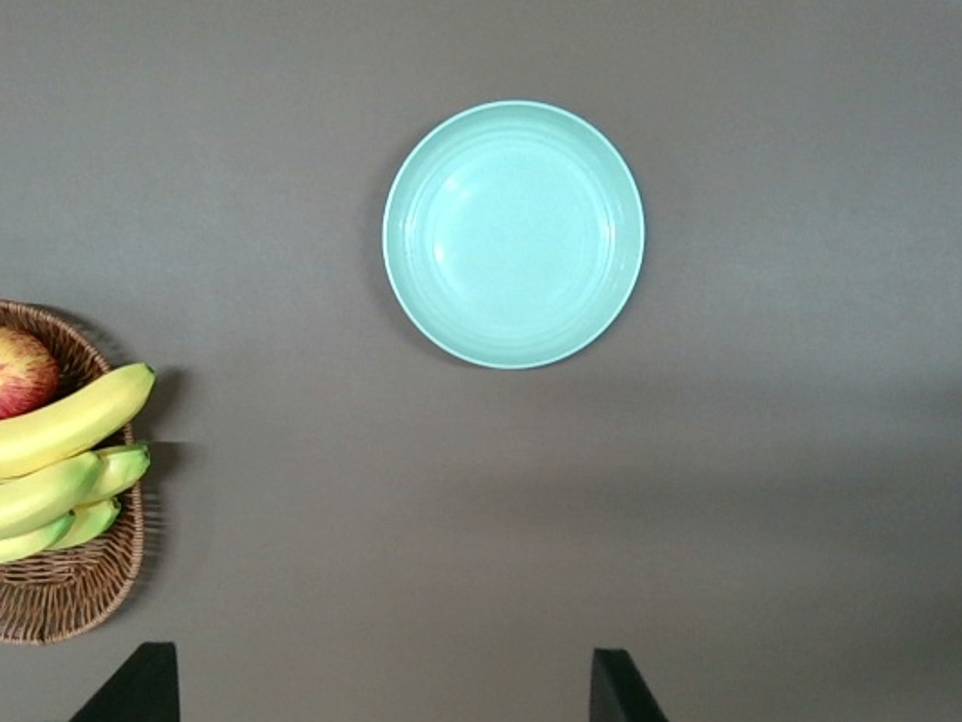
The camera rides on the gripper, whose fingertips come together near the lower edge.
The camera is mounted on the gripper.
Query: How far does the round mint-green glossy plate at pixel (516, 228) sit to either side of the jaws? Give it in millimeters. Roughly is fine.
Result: Right: 77 mm.
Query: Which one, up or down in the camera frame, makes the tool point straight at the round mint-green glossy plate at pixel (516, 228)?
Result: Up.
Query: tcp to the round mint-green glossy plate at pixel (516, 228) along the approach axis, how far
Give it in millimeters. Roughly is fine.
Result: 401 mm.
